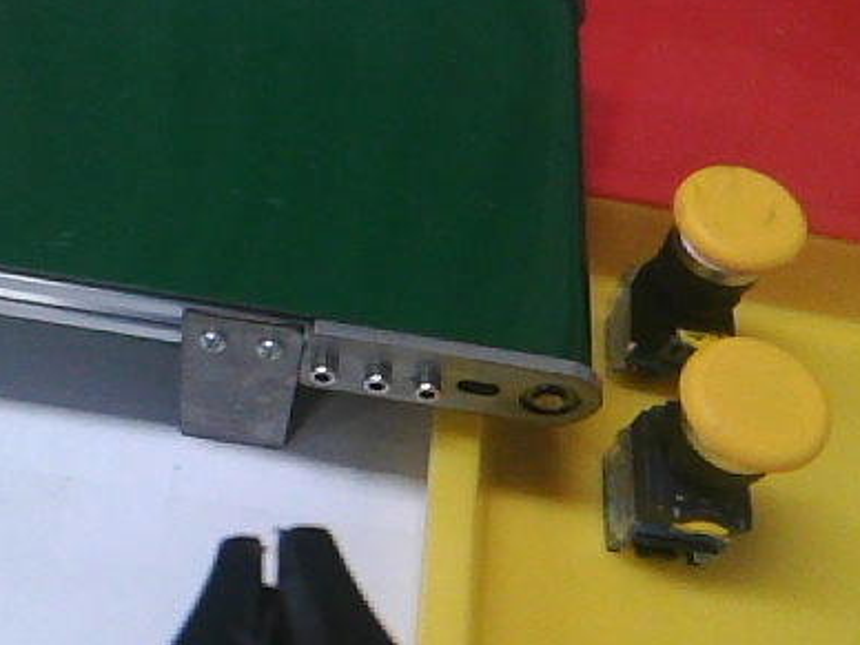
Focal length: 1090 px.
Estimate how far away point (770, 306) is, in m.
0.39
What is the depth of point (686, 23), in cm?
47.1
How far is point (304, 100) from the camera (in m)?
0.33
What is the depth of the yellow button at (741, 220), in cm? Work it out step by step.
Real size ≈ 3.7 cm
Edge pixels: (674, 220), (805, 220)
Apparent size = 805 − 674 = 131 px
Distance = focal length × real size ÷ apparent size = 1090 × 3.7 ÷ 131 = 30.8 cm
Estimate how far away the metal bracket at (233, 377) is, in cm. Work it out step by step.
Real size ≈ 3.3 cm
Edge pixels: (182, 370), (296, 386)
Apparent size = √((296 − 182)² + (386 − 370)²) = 115 px
Distance = focal length × real size ÷ apparent size = 1090 × 3.3 ÷ 115 = 31.3 cm
